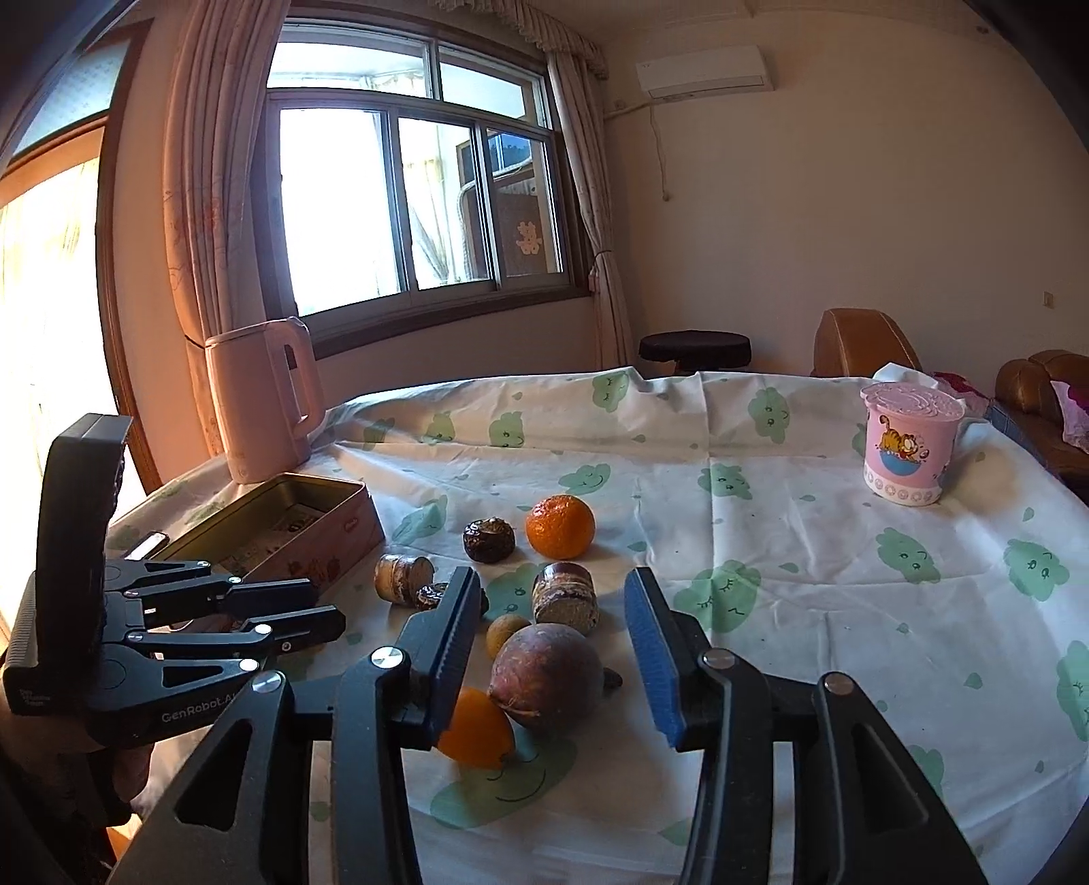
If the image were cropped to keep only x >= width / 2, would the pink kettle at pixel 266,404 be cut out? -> yes
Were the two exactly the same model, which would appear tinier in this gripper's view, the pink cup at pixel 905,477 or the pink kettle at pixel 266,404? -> the pink kettle
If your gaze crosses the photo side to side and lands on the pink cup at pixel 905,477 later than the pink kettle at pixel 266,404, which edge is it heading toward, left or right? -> right
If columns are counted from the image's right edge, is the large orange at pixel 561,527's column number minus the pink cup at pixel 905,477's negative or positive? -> positive
